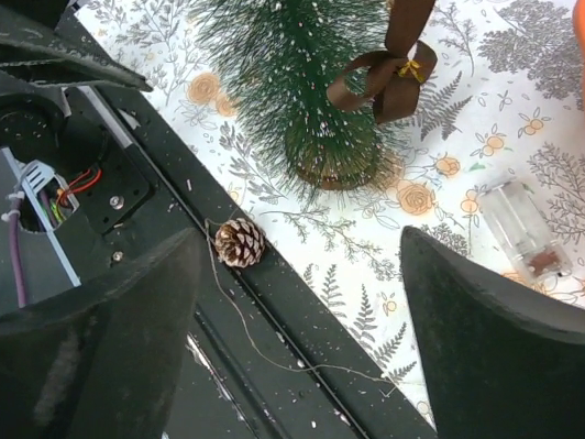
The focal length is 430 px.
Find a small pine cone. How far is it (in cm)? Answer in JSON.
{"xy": [240, 243], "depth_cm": 36.4}
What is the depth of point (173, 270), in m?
0.127
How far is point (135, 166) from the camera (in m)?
0.447
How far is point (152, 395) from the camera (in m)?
0.110
